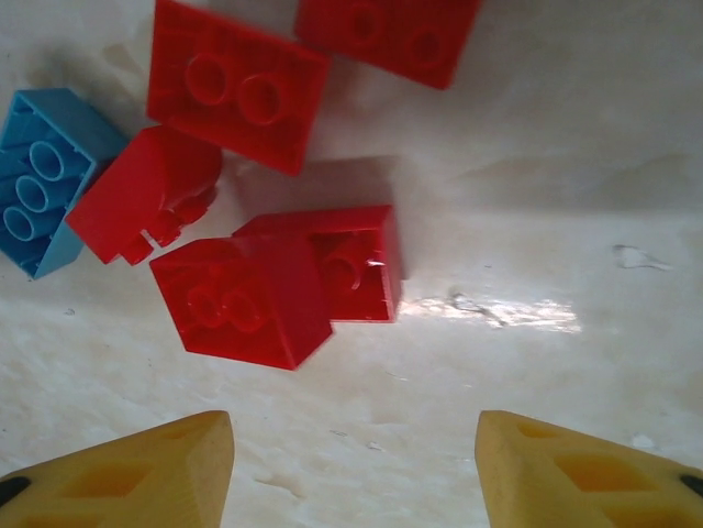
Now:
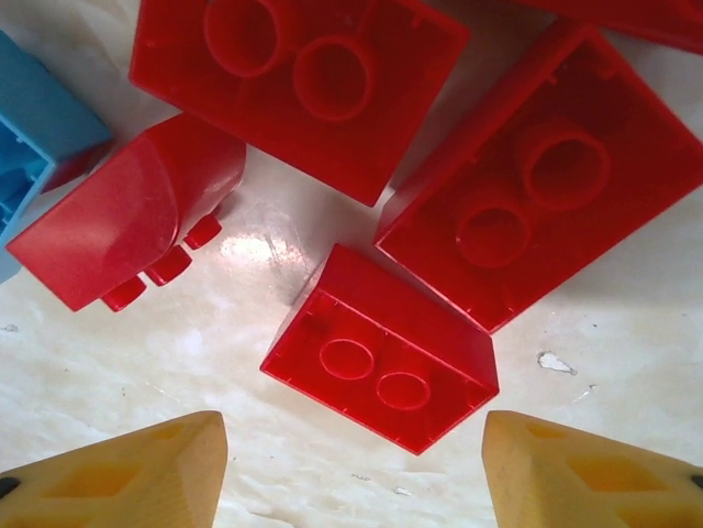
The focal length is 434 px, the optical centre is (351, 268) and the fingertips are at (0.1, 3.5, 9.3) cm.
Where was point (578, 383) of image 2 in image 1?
[491, 321]
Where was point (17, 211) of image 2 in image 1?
[72, 199]
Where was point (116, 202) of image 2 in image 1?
[128, 180]
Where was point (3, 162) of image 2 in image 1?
[66, 167]
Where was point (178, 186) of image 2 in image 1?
[165, 167]
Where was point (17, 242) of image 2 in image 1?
[70, 214]
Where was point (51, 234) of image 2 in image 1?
[89, 205]
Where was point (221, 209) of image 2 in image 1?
[208, 198]
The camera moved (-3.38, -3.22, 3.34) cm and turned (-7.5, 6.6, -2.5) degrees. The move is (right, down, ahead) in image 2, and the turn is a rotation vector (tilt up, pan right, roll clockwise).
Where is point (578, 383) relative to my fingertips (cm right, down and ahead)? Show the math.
Same point in image 1: (491, 321)
Lens distortion: small
With the camera's turn undone = (491, 321) rotated by (7.5, -6.6, 2.5) degrees = (436, 268)
Disparity in x = 436 − 578 = -142 px
Pixels from centre = 436 − 351 = 85 px
Depth = (focal length × move right − pixels from centre × move ahead) / disparity = (434 × (-3.38) − 85 × 3.34) / (-142) = (-1466.92 − 283.9) / (-142) = -1750.82 / (-142) = 12.3 cm
Right of the camera = (x − centre x) × depth / focal length = (578 − 351) × 12.3 / 434 = 6.4 cm
Down from the camera = (y − centre y) × depth / focal length = (383 − 268) × 12.3 / 434 = 3.3 cm
Offset = (right, down, depth) − fingertips = (6.4, 3.3, 12.3) − (0.1, 3.5, 9.3) = (6.3, -0.2, 3.0) cm
Is that point where the fingertips would close? no
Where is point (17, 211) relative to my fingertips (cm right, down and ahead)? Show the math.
Same point in image 1: (72, 199)
Lens distortion: small
With the camera's turn undone = (72, 199) rotated by (7.5, -6.6, 2.5) degrees = (-11, 115)
Disparity in y = 115 − 211 = -96 px
Pixels from centre = 115 − 268 = -153 px
Depth = (focal length × move down − pixels from centre × move ahead) / disparity = (434 × (-3.22) − (-153) × 3.34) / (-96) = (-1397.48 − (-511.02)) / (-96) = -886.46 / (-96) = 9.2 cm
Right of the camera ≈ -7.3 cm
Down from the camera ≈ -1.2 cm
Offset = (right, down, depth) − fingertips = (-7.3, -1.2, 9.2) − (0.1, 3.5, 9.3) = (-7.4, -4.7, -0.1) cm
Is that point where the fingertips would close? no
